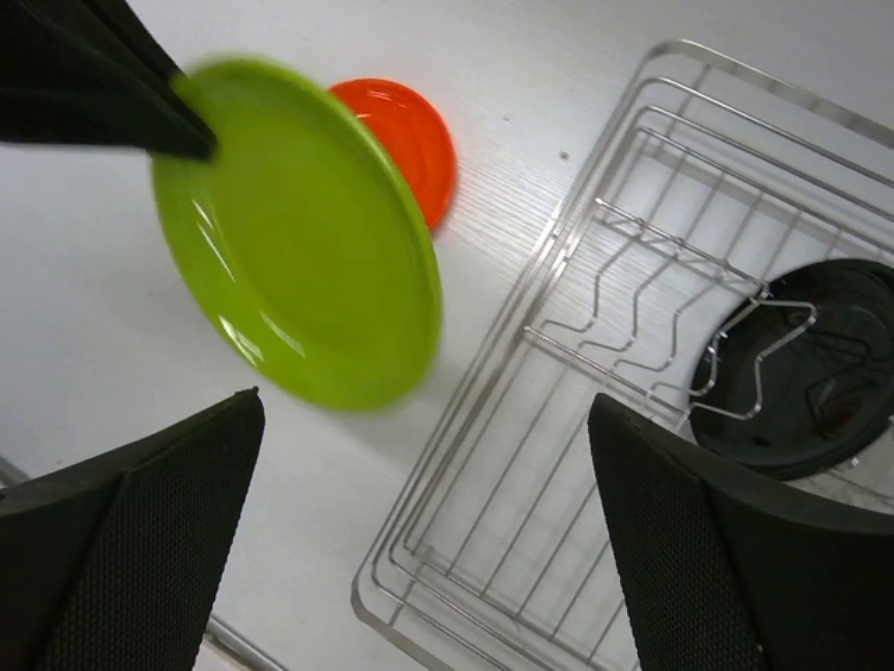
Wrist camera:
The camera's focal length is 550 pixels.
<question>Suppose the image is cut in two down the middle and only the left piece is saved. Is the part of the black plate at (827, 383) in the saved piece?</question>
<answer>no</answer>
<question>What sign is the dish rack at (724, 181)'s horizontal offset from centre if rightward counts as positive, negative or positive?</question>
<answer>positive</answer>
<question>To find the yellow-green plate at (296, 234) in a copy of this photo rotated 180 degrees, should you look on the left or right?</question>
<answer>right</answer>
